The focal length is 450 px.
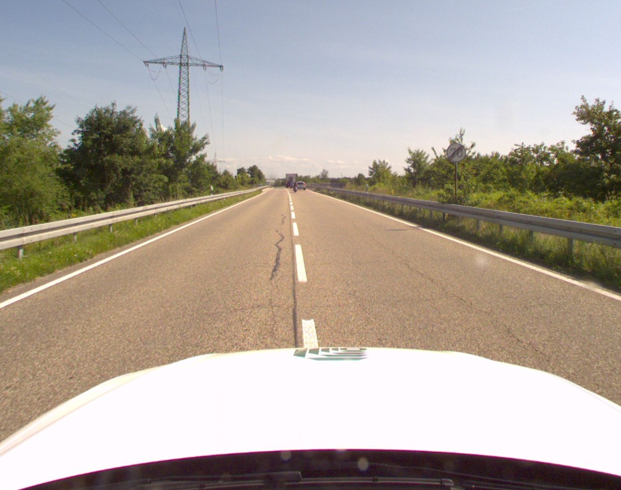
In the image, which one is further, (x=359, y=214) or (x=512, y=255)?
(x=359, y=214)

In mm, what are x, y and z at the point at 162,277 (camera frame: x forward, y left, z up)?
(7492, 2398, -486)

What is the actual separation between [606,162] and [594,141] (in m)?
2.25

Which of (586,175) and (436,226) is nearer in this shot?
(436,226)

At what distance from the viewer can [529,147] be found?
82.0 feet

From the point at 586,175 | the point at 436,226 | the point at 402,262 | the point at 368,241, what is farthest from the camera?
the point at 586,175

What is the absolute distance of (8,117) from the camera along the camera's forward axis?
110ft

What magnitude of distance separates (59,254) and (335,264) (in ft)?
16.7

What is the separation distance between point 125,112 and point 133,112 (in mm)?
774

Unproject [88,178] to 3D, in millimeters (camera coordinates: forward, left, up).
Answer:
(31369, 15488, 4622)

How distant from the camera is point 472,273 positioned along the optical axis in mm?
7207

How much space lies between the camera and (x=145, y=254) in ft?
32.0

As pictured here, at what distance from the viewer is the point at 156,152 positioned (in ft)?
104

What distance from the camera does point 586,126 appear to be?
58.5ft

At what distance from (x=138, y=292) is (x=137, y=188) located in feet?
94.3

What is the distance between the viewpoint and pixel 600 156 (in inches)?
678

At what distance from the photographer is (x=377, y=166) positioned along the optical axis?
58165mm

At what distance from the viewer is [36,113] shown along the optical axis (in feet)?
106

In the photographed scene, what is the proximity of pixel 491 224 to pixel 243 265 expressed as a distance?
6411 mm

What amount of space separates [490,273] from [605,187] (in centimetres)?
1324

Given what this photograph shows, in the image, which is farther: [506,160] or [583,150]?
[506,160]

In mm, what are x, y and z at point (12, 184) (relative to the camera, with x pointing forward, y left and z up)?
(20883, 13729, 2806)

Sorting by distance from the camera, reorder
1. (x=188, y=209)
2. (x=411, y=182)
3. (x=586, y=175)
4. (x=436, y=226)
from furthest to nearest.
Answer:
(x=411, y=182) > (x=188, y=209) > (x=586, y=175) > (x=436, y=226)
